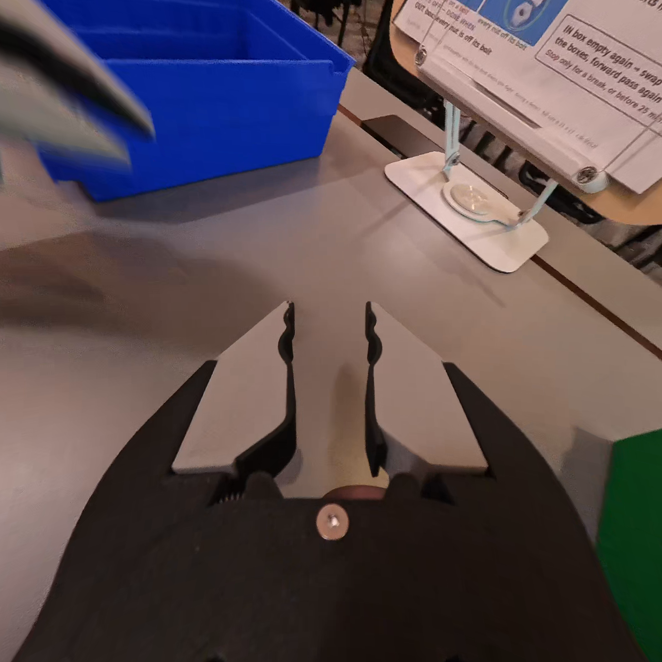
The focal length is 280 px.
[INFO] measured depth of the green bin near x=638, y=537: 17.9 centimetres
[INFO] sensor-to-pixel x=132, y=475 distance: 6.0 centimetres
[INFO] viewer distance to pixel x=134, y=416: 17.4 centimetres
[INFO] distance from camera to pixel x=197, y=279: 23.4 centimetres
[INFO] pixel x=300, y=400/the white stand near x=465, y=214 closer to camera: Pixel x=300, y=400
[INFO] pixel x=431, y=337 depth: 26.4 centimetres
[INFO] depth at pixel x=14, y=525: 13.8 centimetres
